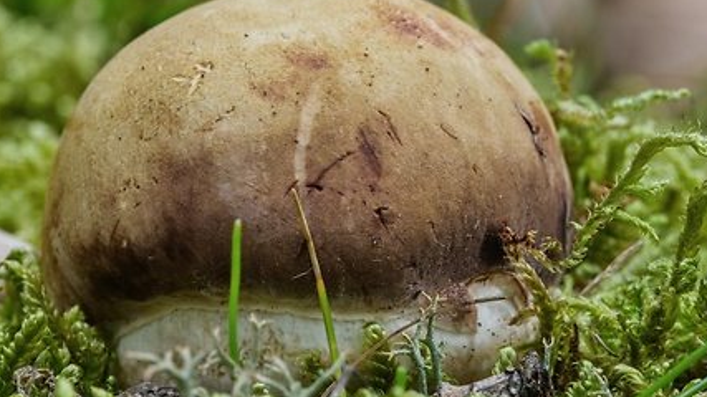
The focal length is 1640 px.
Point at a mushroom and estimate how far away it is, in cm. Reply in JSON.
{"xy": [322, 136], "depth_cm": 21.4}
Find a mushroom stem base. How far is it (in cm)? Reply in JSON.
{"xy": [303, 326], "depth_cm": 22.1}
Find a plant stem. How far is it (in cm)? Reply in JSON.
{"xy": [318, 280], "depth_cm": 21.2}
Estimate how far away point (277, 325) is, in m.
0.221
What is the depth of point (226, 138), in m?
0.215
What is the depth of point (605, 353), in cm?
23.2
